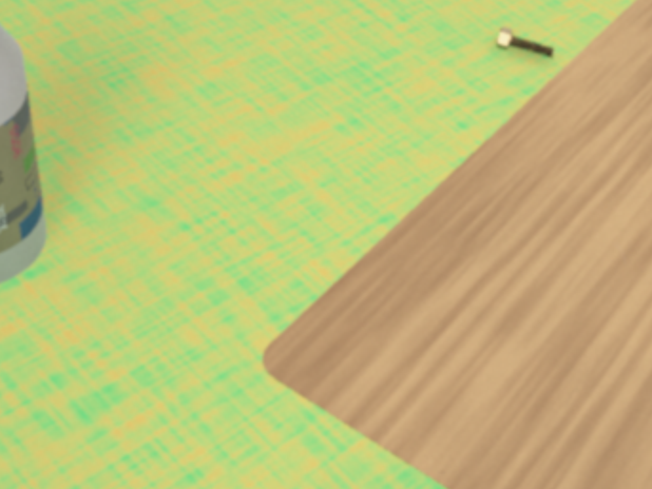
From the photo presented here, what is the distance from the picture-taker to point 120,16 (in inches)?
21.74

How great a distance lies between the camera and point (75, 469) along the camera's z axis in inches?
15.03

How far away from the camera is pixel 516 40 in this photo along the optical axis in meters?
0.556

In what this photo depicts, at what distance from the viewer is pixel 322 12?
56.9 cm

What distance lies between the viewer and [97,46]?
535 mm

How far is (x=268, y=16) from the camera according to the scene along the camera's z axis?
56.3 centimetres
